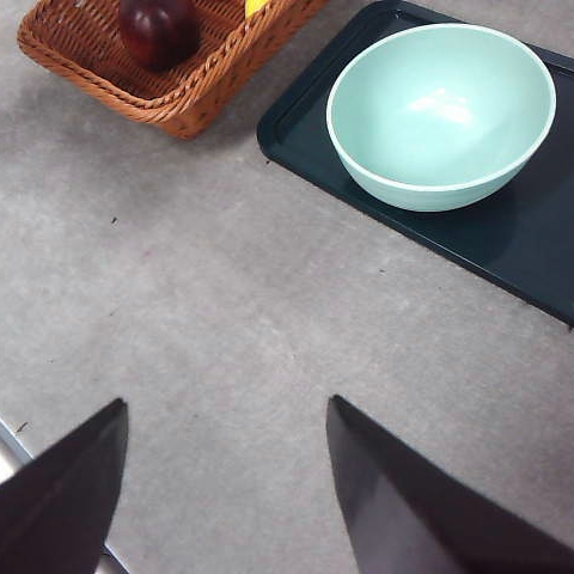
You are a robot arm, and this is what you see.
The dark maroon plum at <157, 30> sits 40 centimetres from the camera.
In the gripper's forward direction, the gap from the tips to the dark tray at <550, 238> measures 20 centimetres.
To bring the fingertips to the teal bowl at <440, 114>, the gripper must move 14 centimetres to the right, 5 centimetres up and 27 centimetres forward.
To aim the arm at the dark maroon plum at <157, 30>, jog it 5 centimetres to the left and 10 centimetres up.
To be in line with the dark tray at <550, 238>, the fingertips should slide 19 centimetres to the right.
